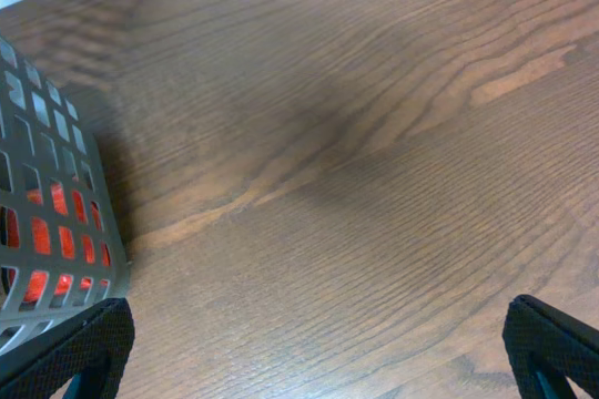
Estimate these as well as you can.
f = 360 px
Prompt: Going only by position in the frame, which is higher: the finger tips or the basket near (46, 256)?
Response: the basket near (46, 256)

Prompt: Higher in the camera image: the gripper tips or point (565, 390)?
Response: the gripper tips

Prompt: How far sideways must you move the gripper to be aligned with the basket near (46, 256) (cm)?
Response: left: 15.4

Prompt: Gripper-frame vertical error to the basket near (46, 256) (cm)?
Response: down: 4.3

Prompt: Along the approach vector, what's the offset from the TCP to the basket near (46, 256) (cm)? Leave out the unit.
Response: 9.7

